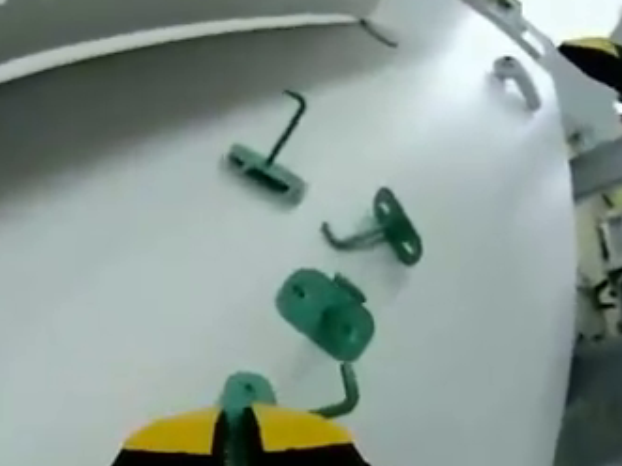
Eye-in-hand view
real distance the spot at pixel (290, 108) to the round-based hook at (324, 310) = 147 mm
the spot at pixel (70, 119) depth = 164 mm
distance from camera to the round-based hook at (324, 310) = 164 mm
measured depth of the flat-based hook at (267, 166) = 198 mm
the bare metal hook at (515, 81) distance to camera = 679 mm
estimated 3D distance, the flat-based hook at (267, 166) to the bare metal hook at (515, 81) = 701 mm
distance camera to the spot at pixel (248, 190) = 193 mm
farther object (the spot at pixel (442, 96) | the spot at pixel (211, 91)) = The spot at pixel (442, 96)
